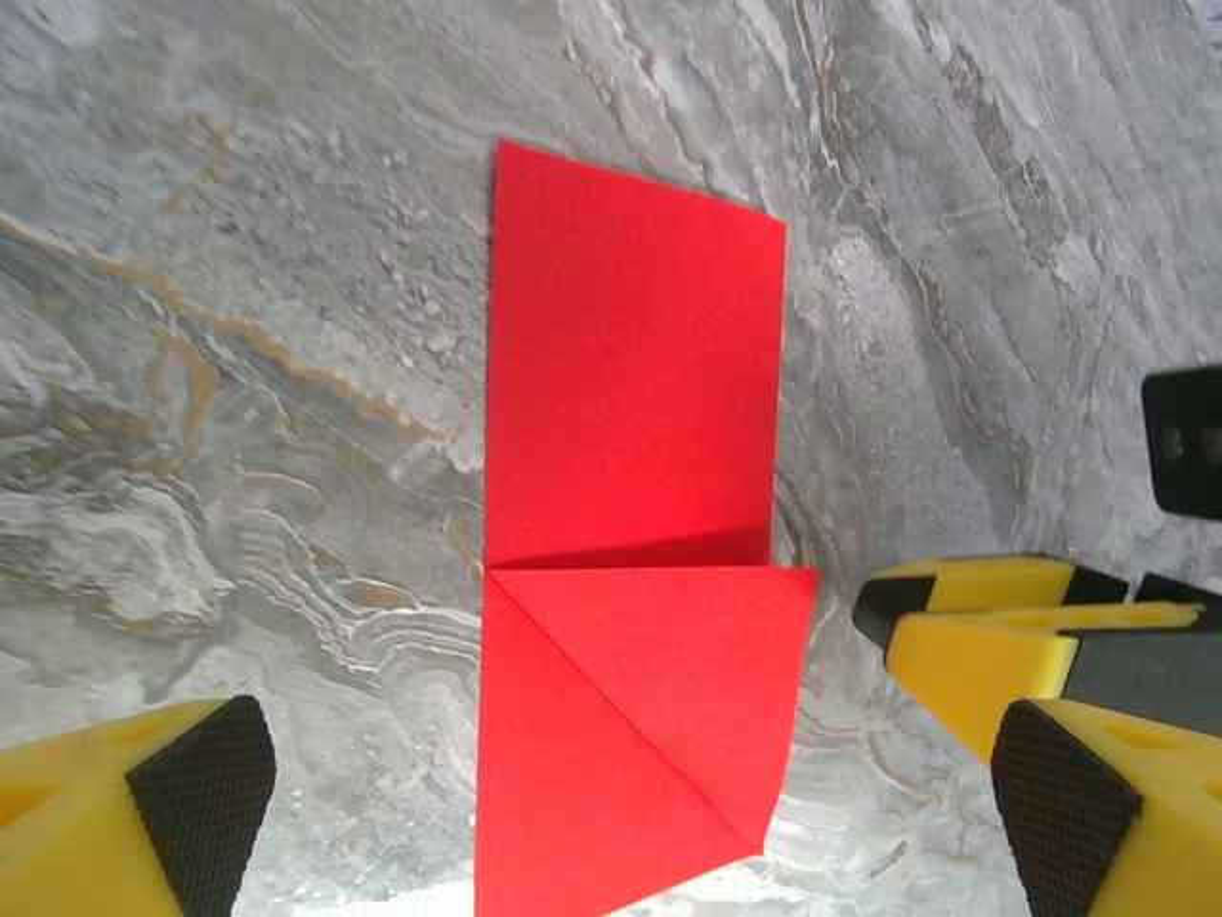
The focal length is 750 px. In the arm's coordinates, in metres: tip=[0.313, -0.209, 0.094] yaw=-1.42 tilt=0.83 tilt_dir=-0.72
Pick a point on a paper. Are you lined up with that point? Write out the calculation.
Paper: pixel (646, 631)
Where the gripper would land if lowered vertically: (383, 643)
Error right in the picture ≈ 0.071 m
Error up in the picture ≈ -0.005 m
Picture right, in the arm's axes = (cos(yaw), sin(yaw)) = (cos(-1.42), sin(-1.42)) = (0.150, -0.989)
Picture up, in the arm's axes = (-sin(yaw), cos(yaw)) = (0.989, 0.150)
Move = error right × picture right + error up × picture up = 0.071 × (0.150, -0.989) + (-0.005) × (0.989, 0.150) = (0.006, -0.071) m
Target = tip + move = (0.313, -0.209) + (0.006, -0.071) = (0.319, -0.280) m
Distance to move = √(0.006² + (-0.071)²) = 0.071 m
Lined up (within 0.02 m)? 0.071 ≥ 0.02, so no
